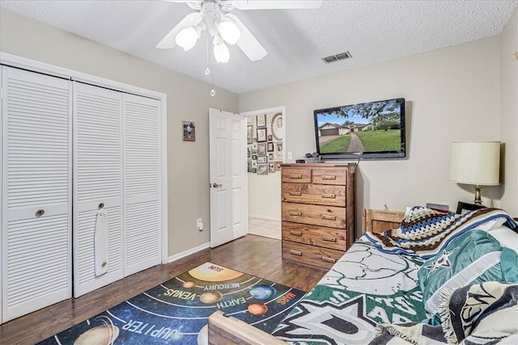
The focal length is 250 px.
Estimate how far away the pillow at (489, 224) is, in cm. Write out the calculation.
Edge pixels: (476, 229), (505, 219)
Real span ≈ 19.1 cm
Span in pixels = √((505 - 476)² + (229 - 219)²) = 31 px
Depth = focal length · real span / span in pixels = 250 · 19.1 / 31 = 154.0 cm
